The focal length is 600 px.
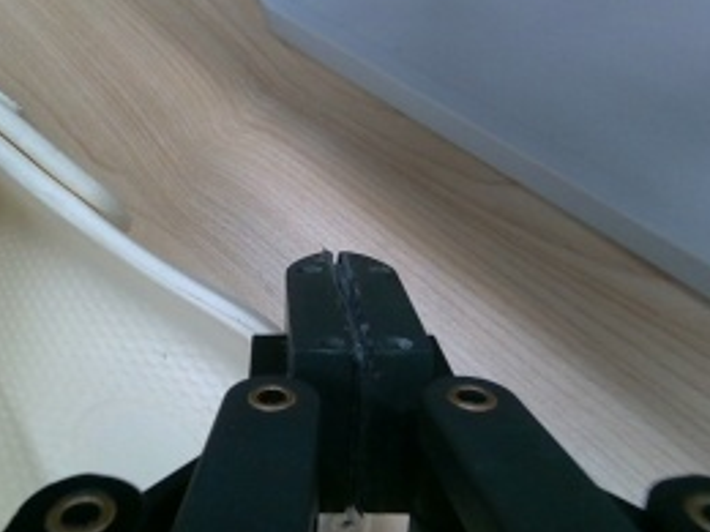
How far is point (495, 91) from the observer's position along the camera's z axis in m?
0.202

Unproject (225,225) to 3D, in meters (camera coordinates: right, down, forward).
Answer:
(-0.044, -0.014, 0.196)

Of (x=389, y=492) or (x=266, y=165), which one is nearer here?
(x=389, y=492)

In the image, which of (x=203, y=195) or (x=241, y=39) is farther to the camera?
(x=241, y=39)

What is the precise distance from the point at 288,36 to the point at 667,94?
13.4 cm

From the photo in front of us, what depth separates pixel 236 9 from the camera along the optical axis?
25.0 cm

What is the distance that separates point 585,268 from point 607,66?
72 mm

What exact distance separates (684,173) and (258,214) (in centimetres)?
12.7

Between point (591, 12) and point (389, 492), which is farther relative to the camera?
point (591, 12)

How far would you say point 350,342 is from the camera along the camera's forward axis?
0.273ft

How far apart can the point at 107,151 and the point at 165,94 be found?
0.033m

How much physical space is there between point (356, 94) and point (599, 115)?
81 mm

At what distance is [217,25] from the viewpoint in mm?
246

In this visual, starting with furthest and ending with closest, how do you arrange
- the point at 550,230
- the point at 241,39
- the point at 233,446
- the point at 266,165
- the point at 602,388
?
the point at 241,39
the point at 266,165
the point at 550,230
the point at 602,388
the point at 233,446

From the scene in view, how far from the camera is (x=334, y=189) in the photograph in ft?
0.654

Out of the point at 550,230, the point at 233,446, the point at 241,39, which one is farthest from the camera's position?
the point at 241,39

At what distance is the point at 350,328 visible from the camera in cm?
8.6

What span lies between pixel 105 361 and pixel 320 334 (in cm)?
11.5

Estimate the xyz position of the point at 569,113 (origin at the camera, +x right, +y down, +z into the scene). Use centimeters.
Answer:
(6.7, -4.8, 19.6)

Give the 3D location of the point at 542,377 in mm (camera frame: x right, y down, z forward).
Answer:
(49, 30, 164)

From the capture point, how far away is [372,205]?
0.640 feet

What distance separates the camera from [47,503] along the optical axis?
5.4 centimetres

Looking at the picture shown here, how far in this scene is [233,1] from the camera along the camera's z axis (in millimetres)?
252
